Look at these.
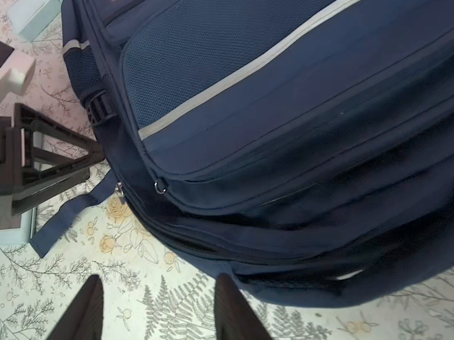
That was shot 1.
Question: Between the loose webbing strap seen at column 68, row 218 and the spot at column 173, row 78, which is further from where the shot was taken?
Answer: the loose webbing strap seen at column 68, row 218

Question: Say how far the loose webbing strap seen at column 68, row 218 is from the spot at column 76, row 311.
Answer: approximately 25.2 centimetres

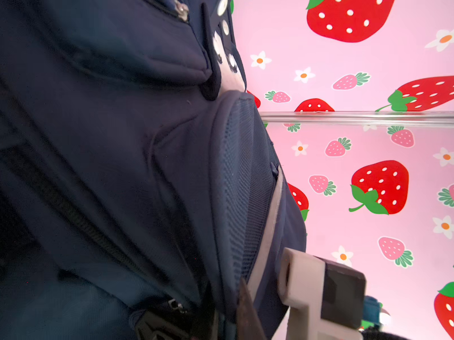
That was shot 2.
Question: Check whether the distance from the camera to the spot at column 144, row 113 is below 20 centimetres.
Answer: yes

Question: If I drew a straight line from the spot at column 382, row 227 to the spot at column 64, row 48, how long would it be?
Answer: approximately 81.7 centimetres

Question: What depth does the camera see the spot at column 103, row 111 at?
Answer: approximately 8.5 centimetres

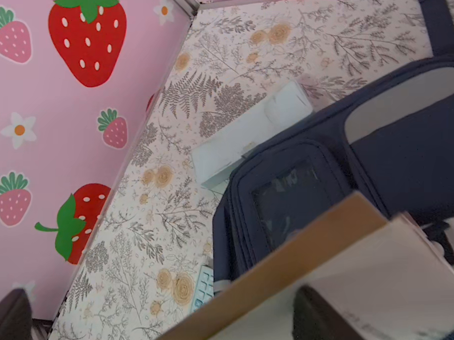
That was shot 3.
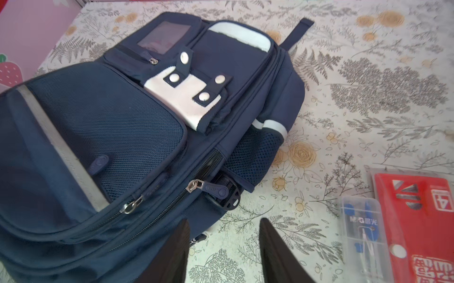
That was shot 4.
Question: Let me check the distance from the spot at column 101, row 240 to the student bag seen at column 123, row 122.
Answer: approximately 11.3 centimetres

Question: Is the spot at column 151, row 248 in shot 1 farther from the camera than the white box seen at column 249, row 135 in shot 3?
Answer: no

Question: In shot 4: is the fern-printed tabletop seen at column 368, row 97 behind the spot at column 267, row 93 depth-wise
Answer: yes

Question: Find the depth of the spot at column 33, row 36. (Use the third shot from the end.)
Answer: approximately 7.0 centimetres

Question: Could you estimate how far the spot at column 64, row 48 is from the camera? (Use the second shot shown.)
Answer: approximately 7.4 centimetres

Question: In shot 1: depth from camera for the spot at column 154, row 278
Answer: approximately 27.4 centimetres

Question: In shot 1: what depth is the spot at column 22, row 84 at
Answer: approximately 19.9 centimetres

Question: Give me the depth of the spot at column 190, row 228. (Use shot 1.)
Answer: approximately 21.1 centimetres

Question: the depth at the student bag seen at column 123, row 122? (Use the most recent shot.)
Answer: approximately 18.8 centimetres

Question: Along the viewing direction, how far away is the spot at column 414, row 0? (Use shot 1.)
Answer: approximately 17.8 centimetres

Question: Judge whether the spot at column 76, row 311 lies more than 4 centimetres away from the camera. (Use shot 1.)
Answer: yes

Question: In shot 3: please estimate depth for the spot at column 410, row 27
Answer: approximately 45.3 centimetres

